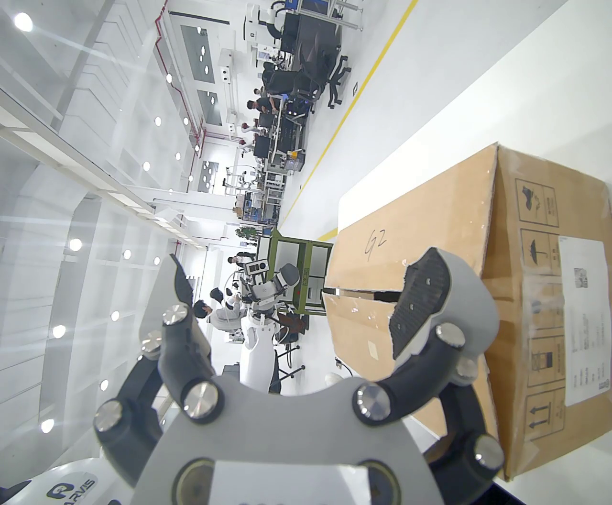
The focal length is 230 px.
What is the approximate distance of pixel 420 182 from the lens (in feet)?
1.568

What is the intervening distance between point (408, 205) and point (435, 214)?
0.052 m

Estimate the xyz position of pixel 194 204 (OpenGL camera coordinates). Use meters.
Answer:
(-2.450, 0.876, -5.214)

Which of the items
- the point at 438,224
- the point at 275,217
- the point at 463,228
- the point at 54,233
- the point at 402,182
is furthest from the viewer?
the point at 275,217

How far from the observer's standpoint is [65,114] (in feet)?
9.400

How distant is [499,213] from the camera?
0.539ft

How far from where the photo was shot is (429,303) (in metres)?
0.078

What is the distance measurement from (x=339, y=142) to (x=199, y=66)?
15.459ft

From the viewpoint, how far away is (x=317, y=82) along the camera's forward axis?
10.089 ft

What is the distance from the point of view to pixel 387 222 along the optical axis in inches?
12.18

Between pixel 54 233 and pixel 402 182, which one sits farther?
pixel 54 233

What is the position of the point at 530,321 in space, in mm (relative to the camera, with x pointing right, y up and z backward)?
(163, -56, -147)

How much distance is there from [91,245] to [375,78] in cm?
522.2

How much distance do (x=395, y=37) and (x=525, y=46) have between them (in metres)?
2.336

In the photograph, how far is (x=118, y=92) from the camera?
366.1 cm

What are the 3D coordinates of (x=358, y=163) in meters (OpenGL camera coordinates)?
(0.590, 0.811, -2.302)

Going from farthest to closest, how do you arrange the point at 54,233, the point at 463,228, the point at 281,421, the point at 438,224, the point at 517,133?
the point at 54,233
the point at 517,133
the point at 438,224
the point at 463,228
the point at 281,421

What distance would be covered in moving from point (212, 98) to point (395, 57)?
550.4 cm

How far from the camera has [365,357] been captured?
0.305 m

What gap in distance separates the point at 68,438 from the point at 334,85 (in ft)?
23.655

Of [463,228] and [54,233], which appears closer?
[463,228]

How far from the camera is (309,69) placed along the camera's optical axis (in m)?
2.984

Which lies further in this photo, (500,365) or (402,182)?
(402,182)
